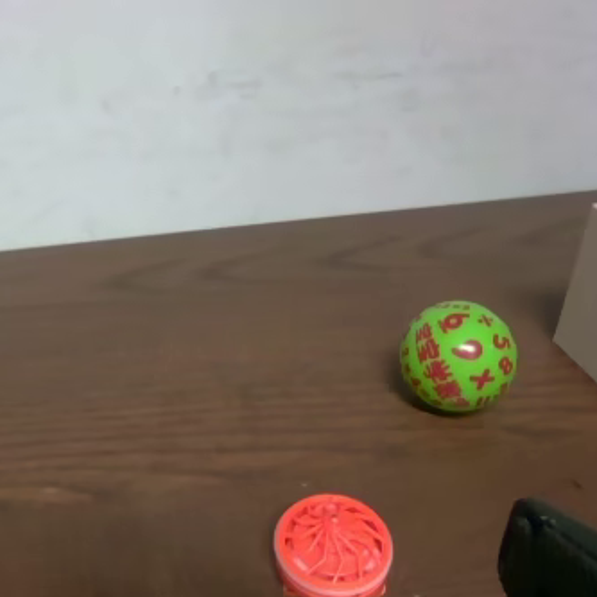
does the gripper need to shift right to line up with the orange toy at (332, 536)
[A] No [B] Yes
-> B
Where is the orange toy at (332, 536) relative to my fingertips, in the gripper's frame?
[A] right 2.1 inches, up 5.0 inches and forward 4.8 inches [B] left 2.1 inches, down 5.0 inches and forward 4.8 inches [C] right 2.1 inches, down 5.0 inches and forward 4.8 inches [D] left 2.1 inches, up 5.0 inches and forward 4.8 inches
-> C
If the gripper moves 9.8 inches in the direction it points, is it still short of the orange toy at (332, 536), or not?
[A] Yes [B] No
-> B
